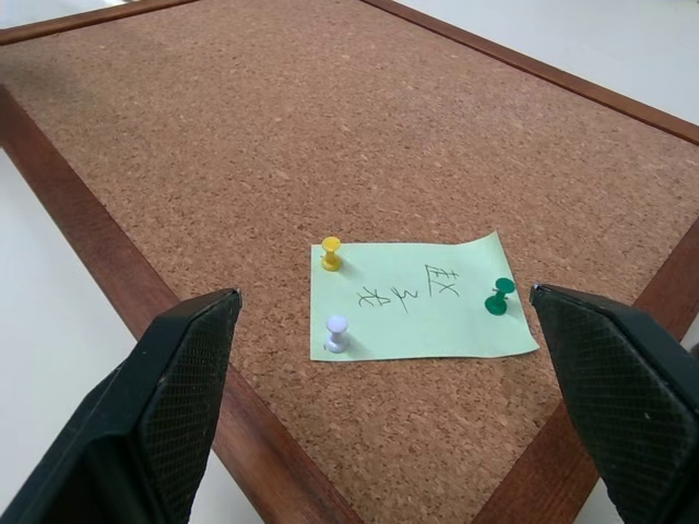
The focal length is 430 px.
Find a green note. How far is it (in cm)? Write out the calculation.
Position in the image: (419, 308)
Opposite edges: (310, 308), (517, 293)
Size in the image = sqrt((517 - 310)^2 + (308 - 293)^2) = 208 px
Physical size: about 7.7 cm
Depth = focal length * physical size / size in the image = 430 * 7.7 / 208 = 15.9 cm
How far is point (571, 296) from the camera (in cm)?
8.9
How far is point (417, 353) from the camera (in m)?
0.141
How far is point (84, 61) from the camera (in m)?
0.260
